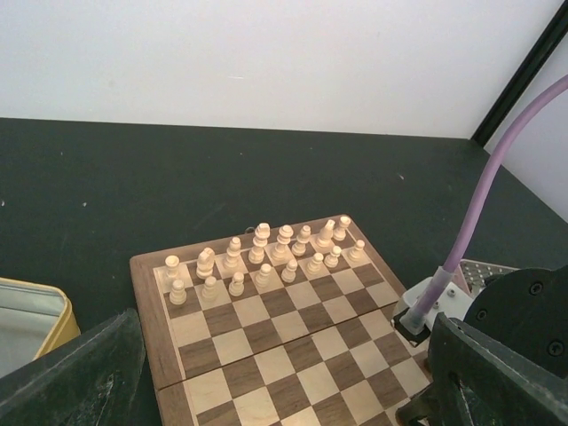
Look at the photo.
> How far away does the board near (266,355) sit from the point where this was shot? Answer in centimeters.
Roughly 31.9 cm from the viewpoint.
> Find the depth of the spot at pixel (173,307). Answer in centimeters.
Approximately 33.3 cm.
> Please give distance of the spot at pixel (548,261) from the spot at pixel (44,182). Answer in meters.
Roughly 0.760 m.
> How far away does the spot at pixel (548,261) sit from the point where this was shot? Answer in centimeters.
The camera is 56.3 cm from the spot at pixel (548,261).
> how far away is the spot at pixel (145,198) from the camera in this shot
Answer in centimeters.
Looks like 46.1 cm.
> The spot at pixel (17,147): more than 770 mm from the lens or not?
no
